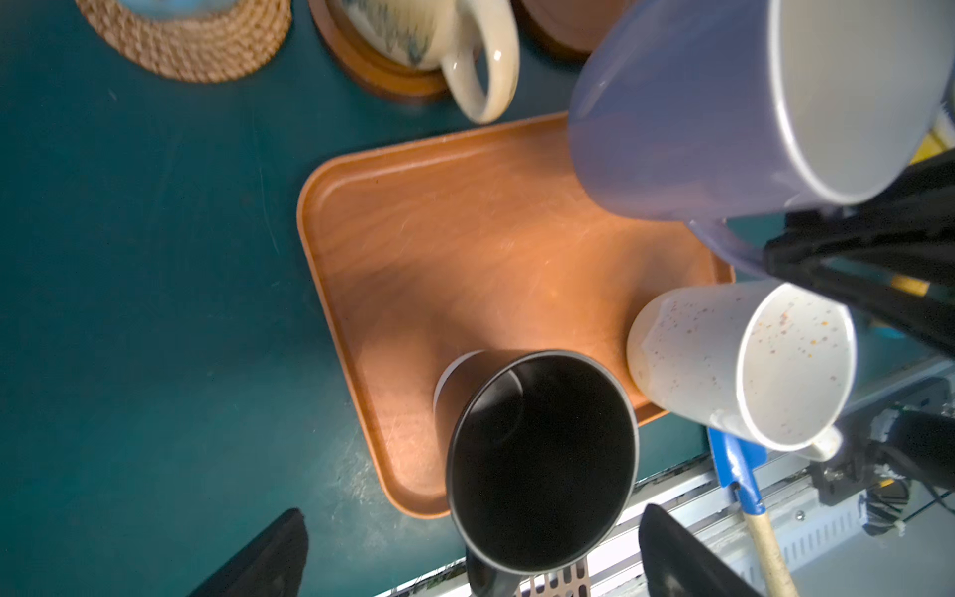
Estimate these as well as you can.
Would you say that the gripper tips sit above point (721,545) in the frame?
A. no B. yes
B. yes
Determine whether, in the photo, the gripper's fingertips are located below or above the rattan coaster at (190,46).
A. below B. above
A. below
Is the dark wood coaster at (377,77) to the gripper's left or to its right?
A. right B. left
B. left
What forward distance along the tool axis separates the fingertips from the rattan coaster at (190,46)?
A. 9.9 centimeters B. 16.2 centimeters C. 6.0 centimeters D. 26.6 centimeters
B. 16.2 centimeters
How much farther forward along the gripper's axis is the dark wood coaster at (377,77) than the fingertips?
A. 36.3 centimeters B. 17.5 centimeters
B. 17.5 centimeters
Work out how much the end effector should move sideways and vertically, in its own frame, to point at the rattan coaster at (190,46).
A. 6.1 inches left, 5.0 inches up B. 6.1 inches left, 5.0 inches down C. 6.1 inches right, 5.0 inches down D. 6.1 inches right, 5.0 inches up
A. 6.1 inches left, 5.0 inches up
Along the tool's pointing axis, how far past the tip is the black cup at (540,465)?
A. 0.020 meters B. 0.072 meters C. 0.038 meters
B. 0.072 meters
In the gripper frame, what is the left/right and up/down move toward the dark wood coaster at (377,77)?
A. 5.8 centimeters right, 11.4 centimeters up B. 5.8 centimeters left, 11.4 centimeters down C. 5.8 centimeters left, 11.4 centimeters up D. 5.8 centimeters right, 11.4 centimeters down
C. 5.8 centimeters left, 11.4 centimeters up
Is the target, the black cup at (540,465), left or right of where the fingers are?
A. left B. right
B. right
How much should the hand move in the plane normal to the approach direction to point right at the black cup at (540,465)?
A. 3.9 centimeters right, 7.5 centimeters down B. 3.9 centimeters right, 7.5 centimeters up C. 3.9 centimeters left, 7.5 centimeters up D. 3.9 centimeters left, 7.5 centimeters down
A. 3.9 centimeters right, 7.5 centimeters down
